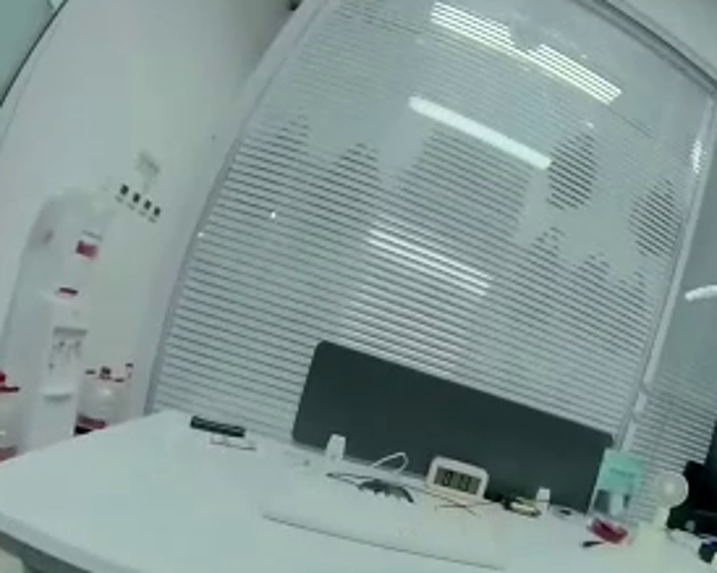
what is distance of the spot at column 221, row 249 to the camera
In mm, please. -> roughly 1045 mm
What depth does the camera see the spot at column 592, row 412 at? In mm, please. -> roughly 916 mm
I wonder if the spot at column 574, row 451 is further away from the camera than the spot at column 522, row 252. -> no
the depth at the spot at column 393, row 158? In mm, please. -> roughly 1079 mm
